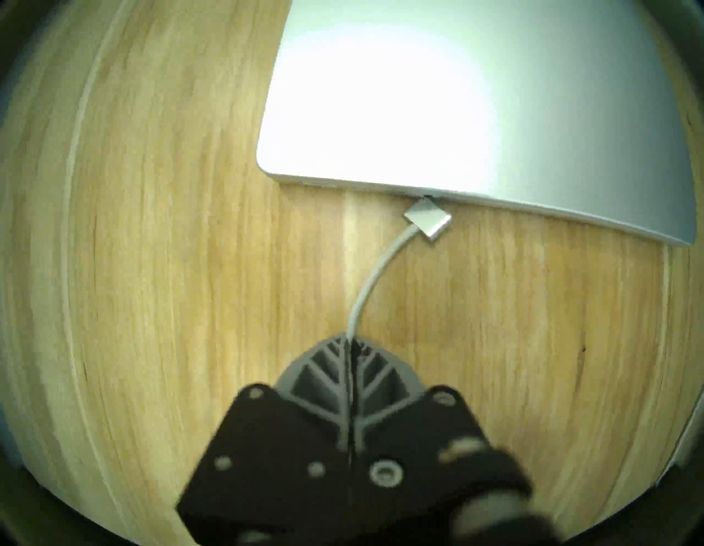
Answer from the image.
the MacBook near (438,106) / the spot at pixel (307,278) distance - 3.6 inches
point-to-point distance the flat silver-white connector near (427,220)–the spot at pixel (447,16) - 3.7 inches
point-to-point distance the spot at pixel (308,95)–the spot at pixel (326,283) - 3.2 inches
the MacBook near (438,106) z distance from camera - 3.9 inches
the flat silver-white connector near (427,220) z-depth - 4.3 inches
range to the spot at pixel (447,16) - 3.9 inches
